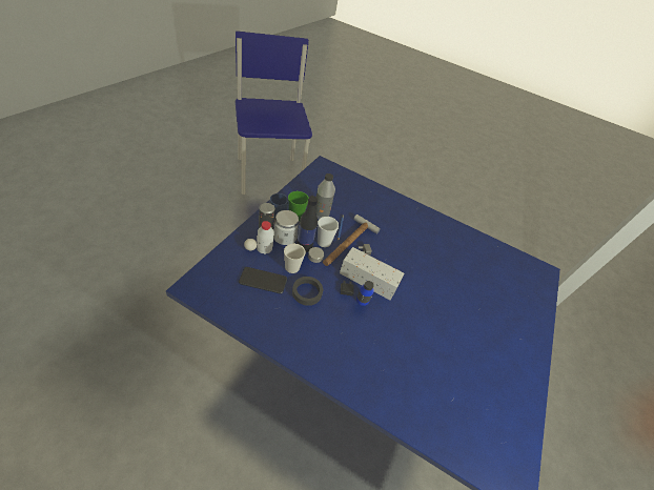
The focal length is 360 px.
Depth estimate for the phone seen at 263,280, please. -> 1.20 m
How far is it from the cup seen at 293,252 over to the bottle seen at 265,238? -> 0.11 m
From where this photo was taken, how far away is the box seen at 371,271? -> 1.21 m
Based on this photo, what's the distance between the phone seen at 263,280 and the box seen at 371,271? -> 0.36 m
Estimate how far from the lens the cup seen at 293,252 is. -> 1.25 m
Which is nearer to us in this shot, the bottle seen at 265,238 or the spot at pixel 407,207? -> the bottle seen at 265,238
between the spot at pixel 287,238 and the spot at pixel 215,227 which is further from camera -> the spot at pixel 215,227
what depth is the spot at pixel 310,277 at -> 1.22 m
